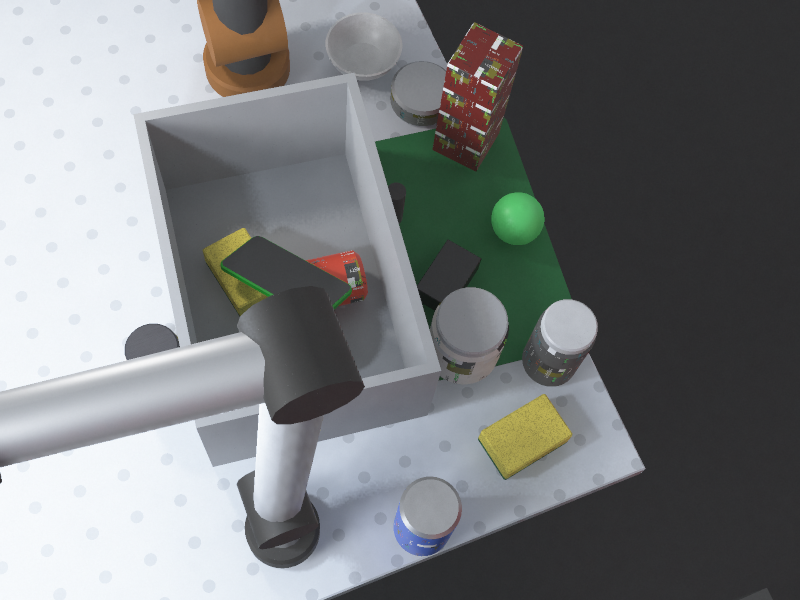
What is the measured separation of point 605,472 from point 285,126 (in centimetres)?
56.8

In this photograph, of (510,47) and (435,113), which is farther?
(435,113)

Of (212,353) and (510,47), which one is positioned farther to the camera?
(510,47)

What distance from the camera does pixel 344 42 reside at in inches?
57.95

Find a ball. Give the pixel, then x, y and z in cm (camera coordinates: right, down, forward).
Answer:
(517, 218), at (14.5, -10.0, 132.5)

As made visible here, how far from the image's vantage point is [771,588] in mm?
2018

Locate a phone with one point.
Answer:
[280,271]

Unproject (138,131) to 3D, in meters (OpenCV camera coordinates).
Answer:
(-0.296, -0.191, 1.219)

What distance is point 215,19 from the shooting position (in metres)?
1.319

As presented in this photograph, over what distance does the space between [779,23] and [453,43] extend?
0.773m

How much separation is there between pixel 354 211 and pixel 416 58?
0.831 ft

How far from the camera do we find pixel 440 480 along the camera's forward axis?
1.138 metres

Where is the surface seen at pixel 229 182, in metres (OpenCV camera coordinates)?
(-0.220, -0.152, 1.388)

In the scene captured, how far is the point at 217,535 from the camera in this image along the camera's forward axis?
1222 millimetres

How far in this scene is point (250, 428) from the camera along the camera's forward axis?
45.09 inches

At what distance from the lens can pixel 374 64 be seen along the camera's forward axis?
1469 mm

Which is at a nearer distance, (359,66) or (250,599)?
(250,599)

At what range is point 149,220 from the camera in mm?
1364

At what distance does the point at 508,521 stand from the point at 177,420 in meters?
0.641
